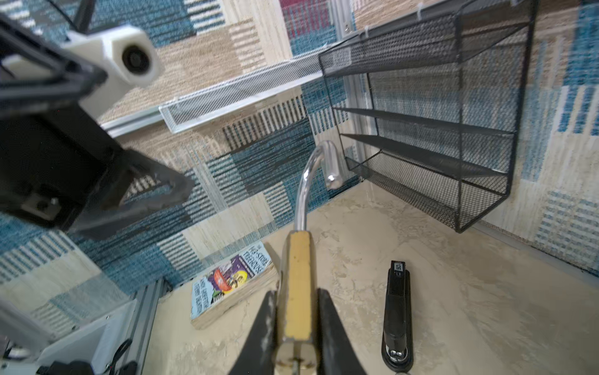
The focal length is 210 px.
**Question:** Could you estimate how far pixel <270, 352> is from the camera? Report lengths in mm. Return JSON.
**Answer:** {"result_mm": 60}

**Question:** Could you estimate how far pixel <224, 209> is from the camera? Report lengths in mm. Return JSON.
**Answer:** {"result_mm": 627}

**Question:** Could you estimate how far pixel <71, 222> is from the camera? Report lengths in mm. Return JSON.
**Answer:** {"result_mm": 147}

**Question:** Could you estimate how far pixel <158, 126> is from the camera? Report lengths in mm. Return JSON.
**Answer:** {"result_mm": 501}

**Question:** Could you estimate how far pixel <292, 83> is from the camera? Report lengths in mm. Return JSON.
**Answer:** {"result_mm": 509}

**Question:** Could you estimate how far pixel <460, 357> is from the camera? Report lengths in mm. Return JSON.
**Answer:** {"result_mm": 285}

